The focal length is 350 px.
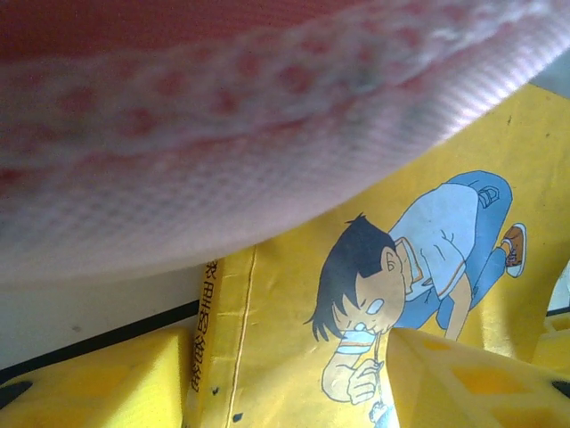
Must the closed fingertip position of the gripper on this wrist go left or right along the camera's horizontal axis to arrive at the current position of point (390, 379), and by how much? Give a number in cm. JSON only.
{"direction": "right", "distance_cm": 2.7}

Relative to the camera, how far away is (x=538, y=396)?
0.061 meters

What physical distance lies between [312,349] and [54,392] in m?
0.061

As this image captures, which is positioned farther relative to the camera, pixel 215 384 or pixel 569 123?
pixel 569 123

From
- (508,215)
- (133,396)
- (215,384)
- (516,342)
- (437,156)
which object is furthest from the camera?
(516,342)

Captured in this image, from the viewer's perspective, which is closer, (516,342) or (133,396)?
(133,396)

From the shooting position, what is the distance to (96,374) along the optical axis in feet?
0.226

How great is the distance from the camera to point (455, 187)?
11.2 cm

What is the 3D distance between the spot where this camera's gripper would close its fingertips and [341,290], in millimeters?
20

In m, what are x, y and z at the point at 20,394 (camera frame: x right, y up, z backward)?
(-0.046, -0.031, -0.060)

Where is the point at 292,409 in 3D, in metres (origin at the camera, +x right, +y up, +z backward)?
(0.003, -0.054, -0.099)

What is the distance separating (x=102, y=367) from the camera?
70mm

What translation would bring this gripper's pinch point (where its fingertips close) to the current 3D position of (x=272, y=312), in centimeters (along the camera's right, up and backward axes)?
(-0.4, 1.0, 0.4)

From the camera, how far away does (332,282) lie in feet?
0.316

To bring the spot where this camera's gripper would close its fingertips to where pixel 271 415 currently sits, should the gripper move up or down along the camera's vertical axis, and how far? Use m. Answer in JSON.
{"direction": "down", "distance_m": 0.020}

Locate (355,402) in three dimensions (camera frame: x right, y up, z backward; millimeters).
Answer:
(22, -58, -108)

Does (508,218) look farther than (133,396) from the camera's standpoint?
Yes

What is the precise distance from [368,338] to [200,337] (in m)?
0.050

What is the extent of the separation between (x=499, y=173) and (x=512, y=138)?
13 mm

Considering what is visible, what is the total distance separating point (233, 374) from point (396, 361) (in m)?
0.041

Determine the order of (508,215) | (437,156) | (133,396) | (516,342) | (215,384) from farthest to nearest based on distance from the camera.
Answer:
(516,342) > (508,215) > (437,156) > (215,384) > (133,396)

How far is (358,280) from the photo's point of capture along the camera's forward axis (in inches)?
3.94

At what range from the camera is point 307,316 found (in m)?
0.095

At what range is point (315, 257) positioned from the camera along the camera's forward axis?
9.3 centimetres

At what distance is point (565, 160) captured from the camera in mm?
133

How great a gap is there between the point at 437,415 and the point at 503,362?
0.018 metres
